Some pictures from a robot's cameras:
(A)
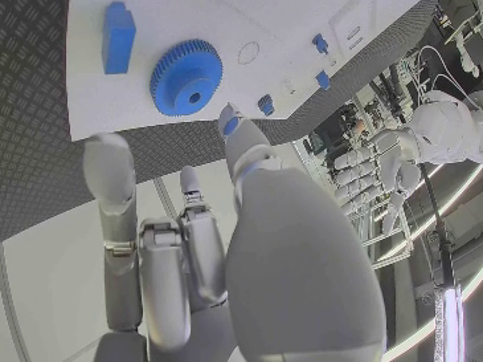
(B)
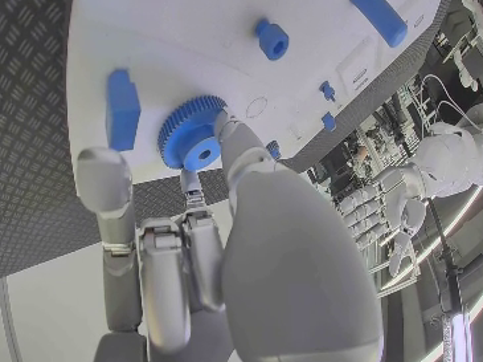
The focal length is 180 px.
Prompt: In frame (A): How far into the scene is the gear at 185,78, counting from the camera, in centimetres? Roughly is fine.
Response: 11 cm.

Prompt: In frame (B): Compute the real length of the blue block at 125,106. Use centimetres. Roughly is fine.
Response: 3 cm.

